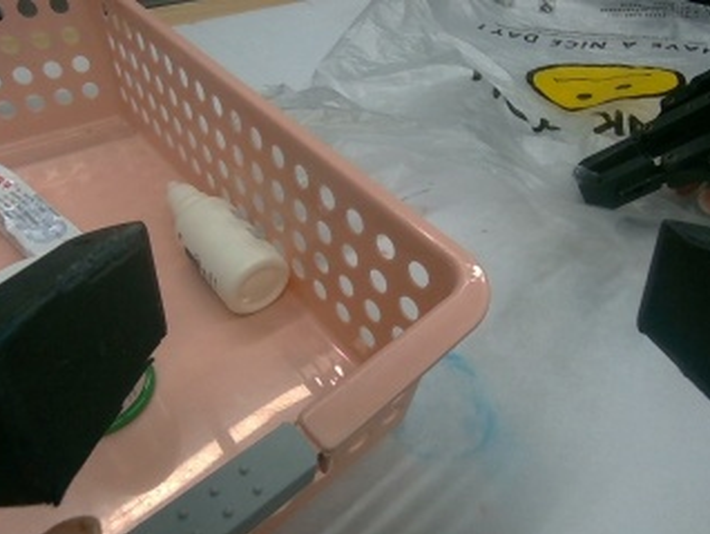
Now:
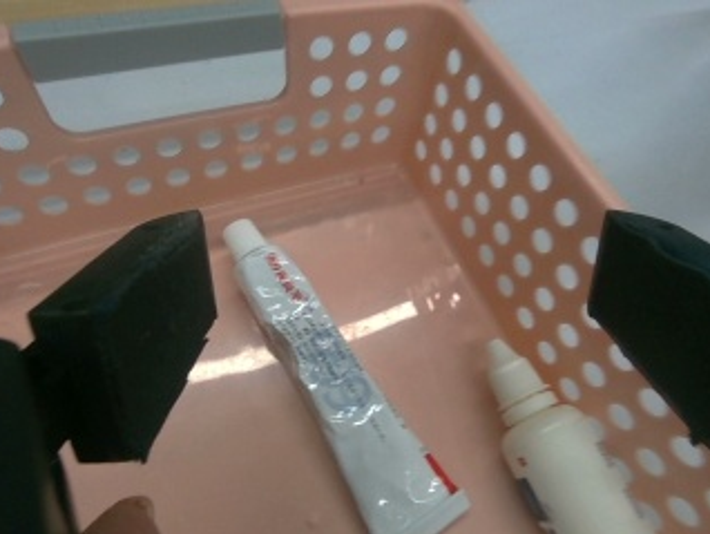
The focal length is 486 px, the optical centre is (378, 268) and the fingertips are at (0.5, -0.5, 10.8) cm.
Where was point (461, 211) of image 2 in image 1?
[162, 131]
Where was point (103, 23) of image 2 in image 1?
out of view
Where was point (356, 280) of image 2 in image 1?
[80, 186]
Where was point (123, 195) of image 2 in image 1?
out of view
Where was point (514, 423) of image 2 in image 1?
[177, 218]
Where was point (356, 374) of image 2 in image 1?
[53, 218]
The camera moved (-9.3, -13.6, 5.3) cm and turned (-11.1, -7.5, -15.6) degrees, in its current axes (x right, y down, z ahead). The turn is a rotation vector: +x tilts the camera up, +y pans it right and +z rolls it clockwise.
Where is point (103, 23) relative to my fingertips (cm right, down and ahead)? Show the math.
Same point in image 1: out of view, so can't triangulate
Depth ≈ 14.2 cm
Right of the camera = (x − centre x) × depth / focal length = (103 − 378) × 14.2 / 486 = -8.0 cm
Down from the camera = (y − centre y) × depth / focal length = (23 − 268) × 14.2 / 486 = -7.2 cm
Offset = (right, down, depth) − fingertips = (-8.0, -7.2, 14.2) − (0.5, -0.5, 10.8) = (-8.5, -6.7, 3.4) cm
Between the fingers? no
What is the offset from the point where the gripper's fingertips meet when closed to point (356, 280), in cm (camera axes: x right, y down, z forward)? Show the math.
Same point in image 1: (80, 186)
Lens distortion: small
Without the rotation = (80, 186) rotated by (11.1, 7.5, 15.6) degrees = (189, 24)
Shift in y = 24 − 280 = -256 px
Pixels from centre = 24 − 268 = -244 px
Depth = (focal length × move down − pixels from centre × move ahead) / shift = (486 × (-13.6) − (-244) × 5.3) / (-256) = (-6609.6 − (-1293.2)) / (-256) = -5316.4 / (-256) = 20.8 cm
Right of the camera = (x − centre x) × depth / focal length = (356 − 378) × 20.8 / 486 = -0.9 cm
Down from the camera = (y − centre y) × depth / focal length = (280 − 268) × 20.8 / 486 = 0.5 cm
Offset = (right, down, depth) − fingertips = (-0.9, 0.5, 20.8) − (0.5, -0.5, 10.8) = (-1.4, 1.0, 10.0) cm
Between the fingers? no
